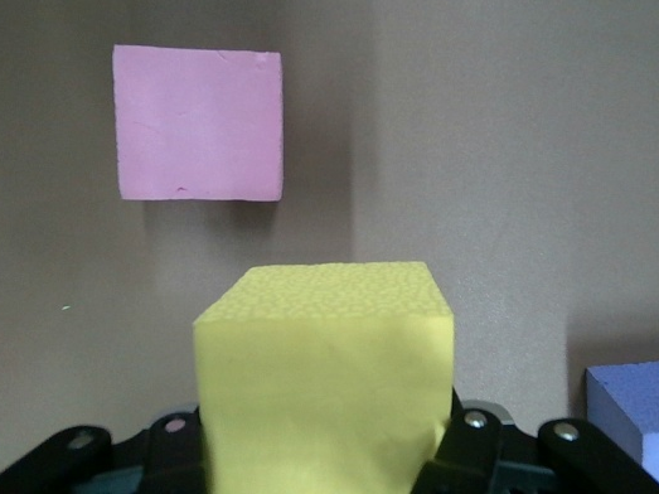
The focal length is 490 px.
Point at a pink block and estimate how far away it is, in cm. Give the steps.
Location: (197, 110)
Edge pixels: (116, 123), (281, 123)
Size in pixels = 281 − 116 = 165 px
Real size ≈ 6.5 cm
Depth = focal length × real size / size in pixels = 490 × 6.5 / 165 = 19.3 cm
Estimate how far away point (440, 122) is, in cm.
25.3
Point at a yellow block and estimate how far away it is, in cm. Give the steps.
Location: (325, 361)
Edge pixels: (198, 378), (451, 378)
Size in pixels = 451 − 198 = 253 px
Real size ≈ 5.9 cm
Depth = focal length × real size / size in pixels = 490 × 5.9 / 253 = 11.4 cm
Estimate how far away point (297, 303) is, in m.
0.122
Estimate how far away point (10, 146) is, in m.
0.253
